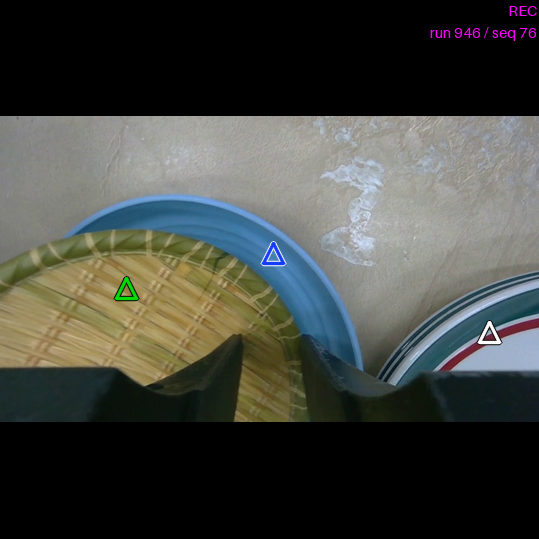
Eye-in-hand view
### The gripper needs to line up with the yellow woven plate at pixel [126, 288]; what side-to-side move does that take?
left by 2.7 in

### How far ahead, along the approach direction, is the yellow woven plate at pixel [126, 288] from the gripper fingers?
approximately 0.3 in

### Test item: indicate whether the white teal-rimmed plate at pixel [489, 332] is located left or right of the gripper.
right

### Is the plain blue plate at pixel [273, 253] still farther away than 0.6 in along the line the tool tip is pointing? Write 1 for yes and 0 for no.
1

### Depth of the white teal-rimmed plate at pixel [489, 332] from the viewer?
approximately 5.1 in

